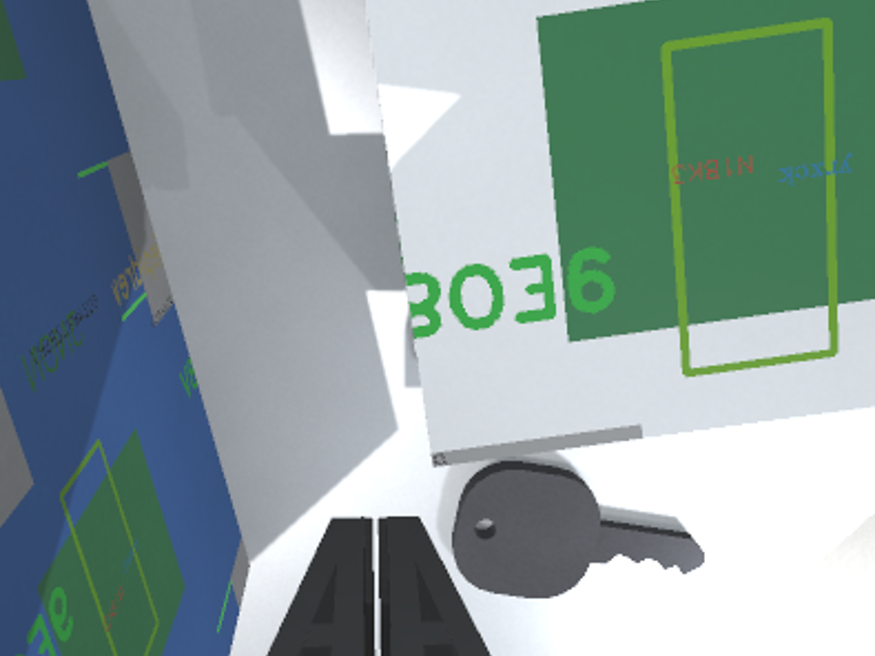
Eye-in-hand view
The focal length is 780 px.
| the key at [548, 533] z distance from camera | 14.0 centimeters |
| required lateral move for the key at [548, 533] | right |
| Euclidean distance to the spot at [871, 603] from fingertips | 11.2 centimeters |
